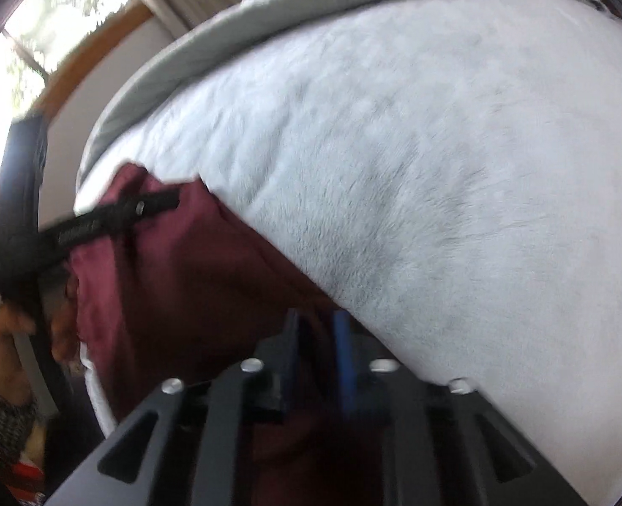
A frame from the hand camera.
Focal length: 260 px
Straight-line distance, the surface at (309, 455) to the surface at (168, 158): 374 millimetres.
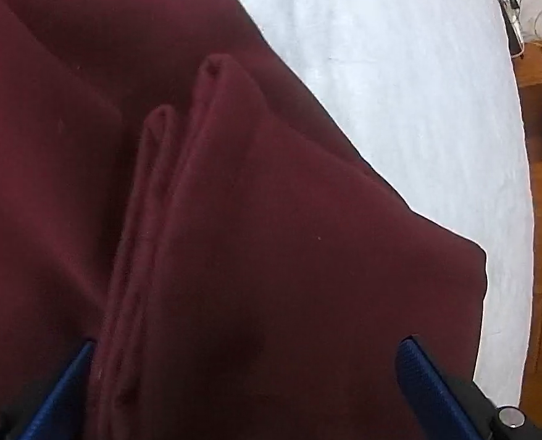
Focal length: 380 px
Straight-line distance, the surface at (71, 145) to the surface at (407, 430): 203 millimetres.
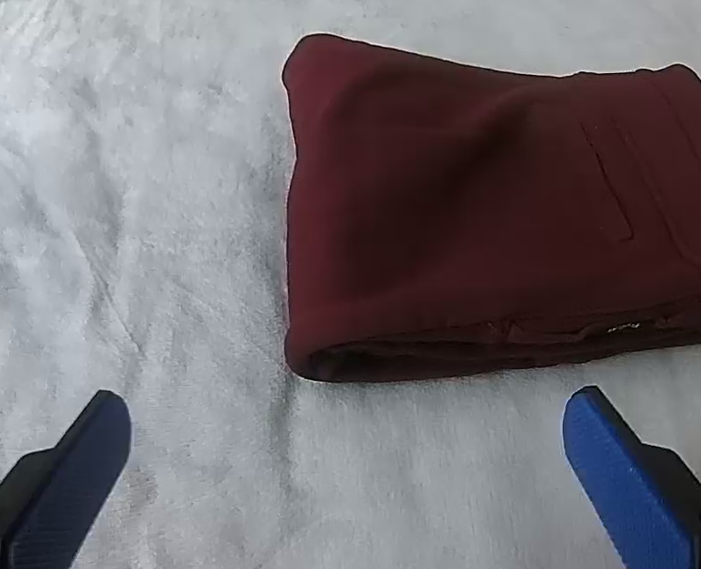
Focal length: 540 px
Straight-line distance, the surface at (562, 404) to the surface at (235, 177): 242 millimetres.
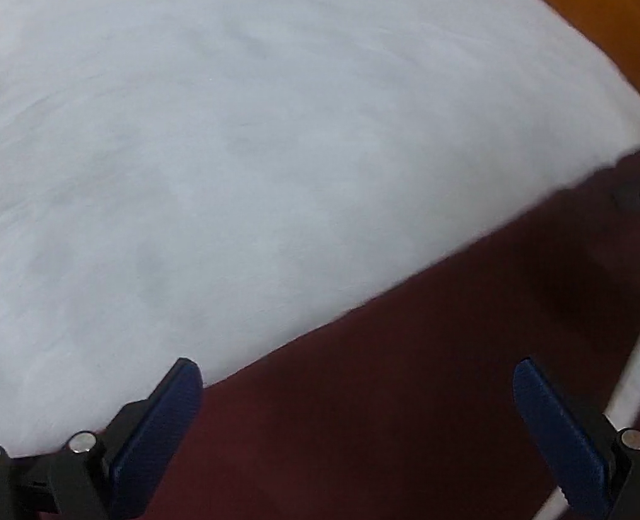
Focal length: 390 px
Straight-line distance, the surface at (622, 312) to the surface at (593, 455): 232 millimetres.
